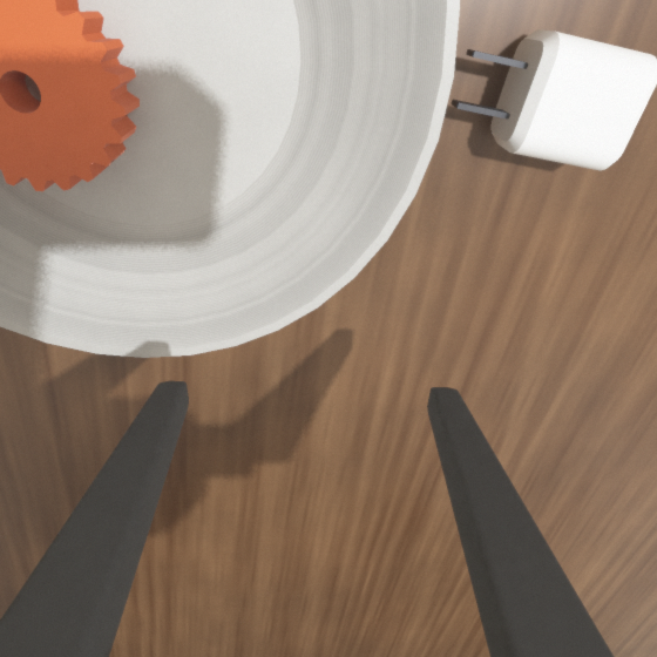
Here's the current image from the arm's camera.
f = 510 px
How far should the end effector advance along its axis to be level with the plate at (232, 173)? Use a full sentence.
Measured along the approach axis, the fingertips are short of the plate at (232, 173) by 59 millimetres.
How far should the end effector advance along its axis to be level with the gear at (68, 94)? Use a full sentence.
Measured along the approach axis, the fingertips are short of the gear at (68, 94) by 43 millimetres.
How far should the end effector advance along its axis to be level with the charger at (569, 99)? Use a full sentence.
Measured along the approach axis, the fingertips are short of the charger at (569, 99) by 42 millimetres.
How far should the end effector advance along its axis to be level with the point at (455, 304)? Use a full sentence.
Measured along the approach axis, the fingertips are short of the point at (455, 304) by 64 millimetres.
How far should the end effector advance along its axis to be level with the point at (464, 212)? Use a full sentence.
Measured along the approach axis, the fingertips are short of the point at (464, 212) by 65 millimetres.
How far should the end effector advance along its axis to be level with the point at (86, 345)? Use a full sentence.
Measured along the approach axis, the fingertips are short of the point at (86, 345) by 36 millimetres.
